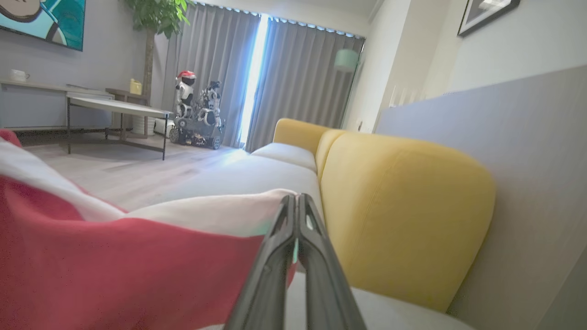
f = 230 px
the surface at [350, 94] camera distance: 342 centimetres.
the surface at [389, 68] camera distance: 169 centimetres.
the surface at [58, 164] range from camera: 153 centimetres.
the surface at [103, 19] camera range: 238 centimetres.
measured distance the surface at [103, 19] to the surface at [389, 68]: 307 centimetres.
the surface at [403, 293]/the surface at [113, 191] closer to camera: The surface at [403, 293].
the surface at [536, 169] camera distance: 45 centimetres.
